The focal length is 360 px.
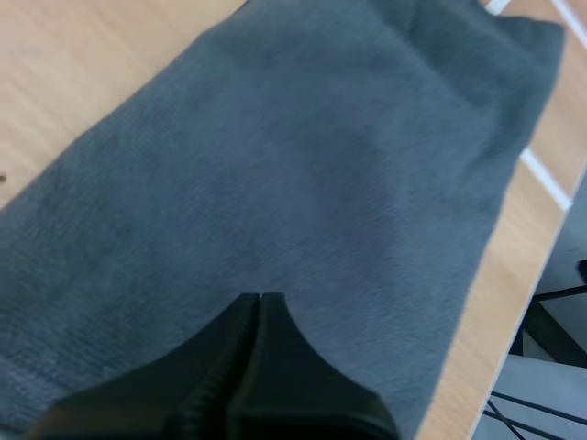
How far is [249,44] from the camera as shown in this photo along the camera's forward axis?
0.185 meters

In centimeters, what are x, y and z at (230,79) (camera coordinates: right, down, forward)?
(-3.4, -6.9, 17.7)

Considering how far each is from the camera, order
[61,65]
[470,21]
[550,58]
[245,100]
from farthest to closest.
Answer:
1. [550,58]
2. [470,21]
3. [245,100]
4. [61,65]

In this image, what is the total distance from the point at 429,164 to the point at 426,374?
122mm

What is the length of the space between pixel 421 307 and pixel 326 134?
0.111 metres

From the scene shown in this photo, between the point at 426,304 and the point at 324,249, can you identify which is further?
the point at 426,304

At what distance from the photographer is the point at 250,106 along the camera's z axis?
17.9 cm

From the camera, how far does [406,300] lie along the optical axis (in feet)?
0.648

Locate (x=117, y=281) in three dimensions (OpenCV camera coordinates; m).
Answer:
(-0.072, 0.026, 0.141)

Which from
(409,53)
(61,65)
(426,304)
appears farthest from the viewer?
(409,53)

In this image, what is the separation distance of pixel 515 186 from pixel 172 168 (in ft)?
0.766

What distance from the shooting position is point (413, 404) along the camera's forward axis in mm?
189

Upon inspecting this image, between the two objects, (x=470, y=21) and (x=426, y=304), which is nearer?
(x=426, y=304)

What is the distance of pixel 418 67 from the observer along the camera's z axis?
23.0 cm

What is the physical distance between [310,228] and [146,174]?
8.0 centimetres

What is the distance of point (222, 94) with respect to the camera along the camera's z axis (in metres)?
0.174

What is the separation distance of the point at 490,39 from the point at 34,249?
304 mm

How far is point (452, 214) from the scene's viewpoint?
223mm

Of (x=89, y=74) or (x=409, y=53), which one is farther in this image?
(x=409, y=53)

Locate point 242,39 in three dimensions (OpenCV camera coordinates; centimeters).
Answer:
(-2.9, -9.2, 18.3)

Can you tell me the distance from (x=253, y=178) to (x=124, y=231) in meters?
0.062

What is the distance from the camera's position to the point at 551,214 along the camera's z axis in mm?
268

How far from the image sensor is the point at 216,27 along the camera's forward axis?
180 millimetres
